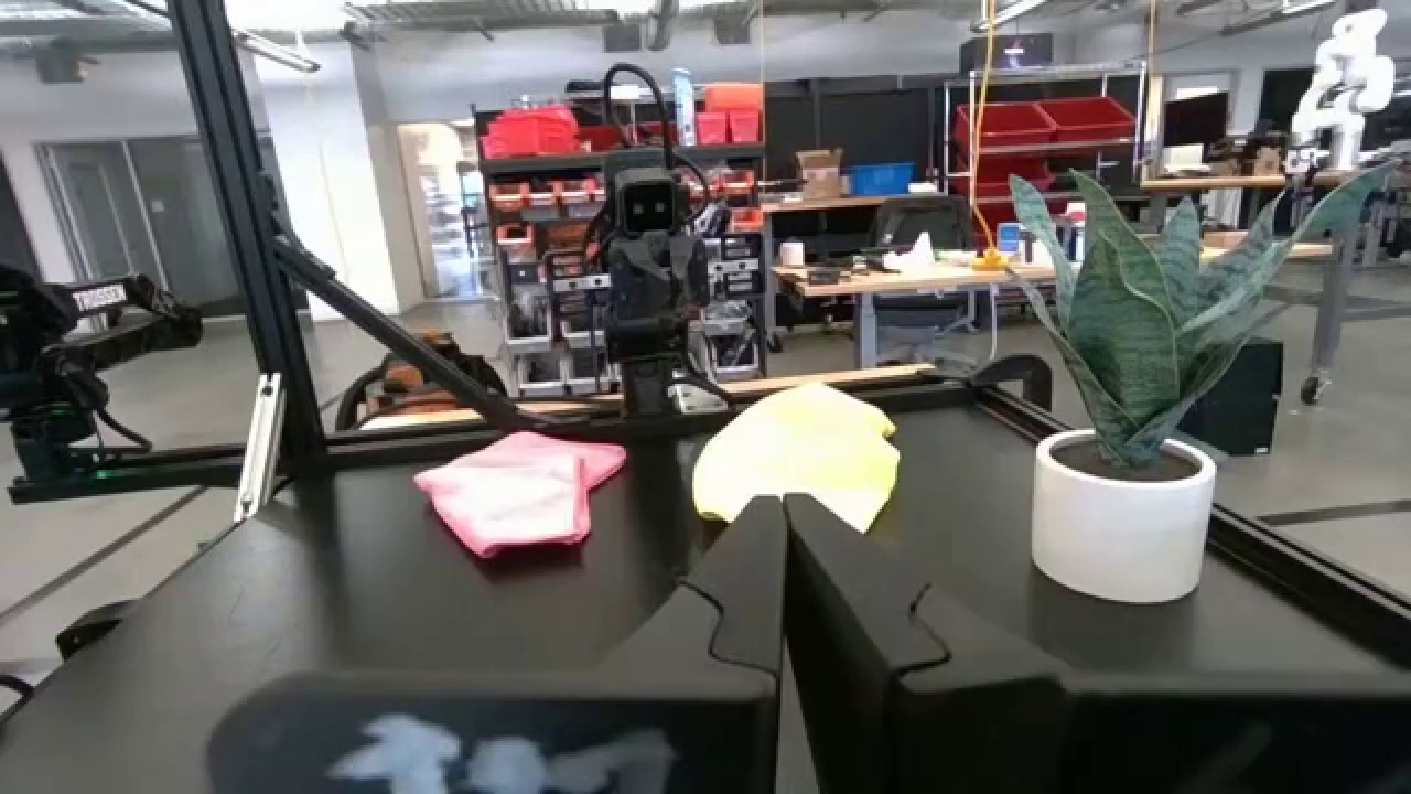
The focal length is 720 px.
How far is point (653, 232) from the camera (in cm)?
58.6
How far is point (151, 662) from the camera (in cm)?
42.2
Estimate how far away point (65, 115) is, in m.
4.121
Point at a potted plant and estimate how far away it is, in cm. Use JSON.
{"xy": [1149, 327], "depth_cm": 36.7}
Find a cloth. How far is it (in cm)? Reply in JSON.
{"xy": [805, 444], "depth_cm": 57.3}
